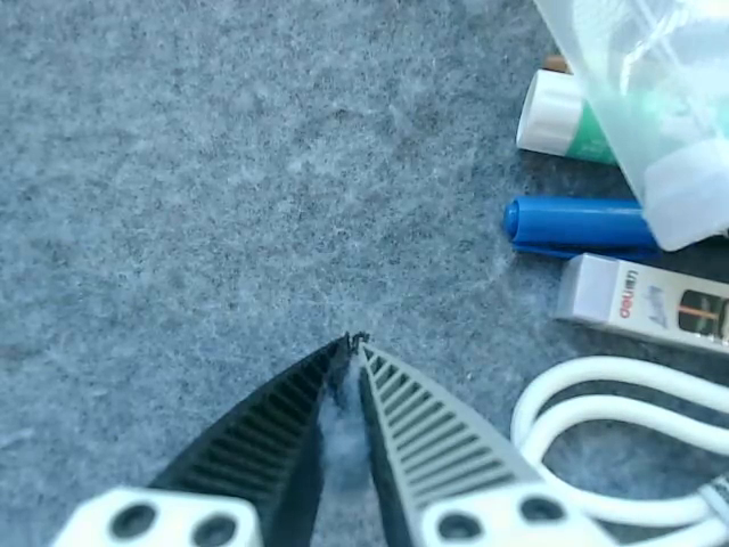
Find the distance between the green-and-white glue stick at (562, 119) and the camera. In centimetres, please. 13.1 centimetres.
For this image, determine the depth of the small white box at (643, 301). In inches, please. 4.8 inches.
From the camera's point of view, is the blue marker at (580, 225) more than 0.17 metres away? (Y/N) N.
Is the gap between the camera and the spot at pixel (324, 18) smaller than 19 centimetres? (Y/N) Y.
